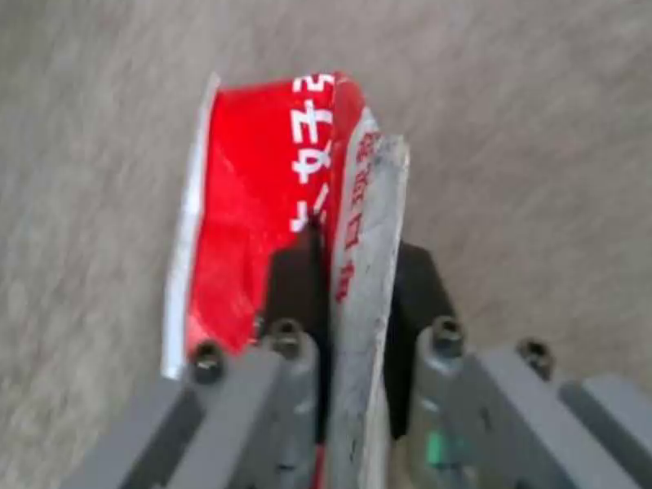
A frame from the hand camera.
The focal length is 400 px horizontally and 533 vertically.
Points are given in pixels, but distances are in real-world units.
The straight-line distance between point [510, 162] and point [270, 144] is 4 in.
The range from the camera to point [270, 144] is 5 in.
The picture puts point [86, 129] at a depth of 7 in.
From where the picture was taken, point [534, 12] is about 6 in away.
